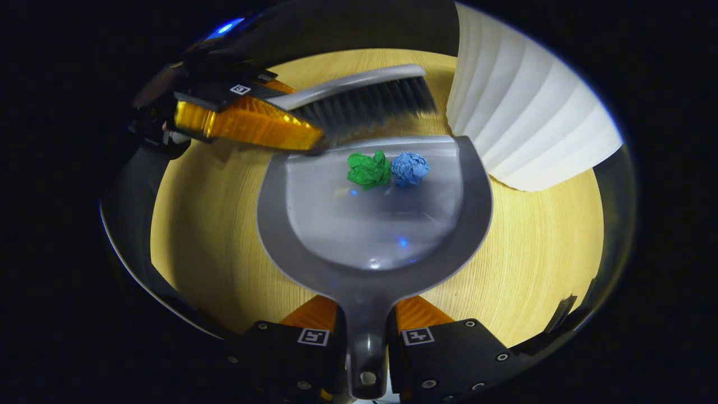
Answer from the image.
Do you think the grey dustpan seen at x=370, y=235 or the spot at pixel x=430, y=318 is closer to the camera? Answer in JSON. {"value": "spot at pixel x=430, y=318"}
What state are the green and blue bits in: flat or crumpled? Crumpled into small balls
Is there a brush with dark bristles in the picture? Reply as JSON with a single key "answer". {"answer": "yes"}
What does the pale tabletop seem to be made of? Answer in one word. Wood
